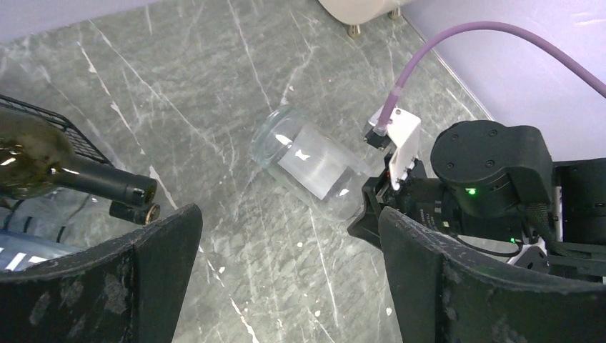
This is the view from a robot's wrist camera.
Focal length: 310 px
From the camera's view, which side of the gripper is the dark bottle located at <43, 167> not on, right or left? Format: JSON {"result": "right"}
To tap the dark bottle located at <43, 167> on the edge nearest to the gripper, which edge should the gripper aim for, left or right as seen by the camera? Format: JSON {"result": "right"}
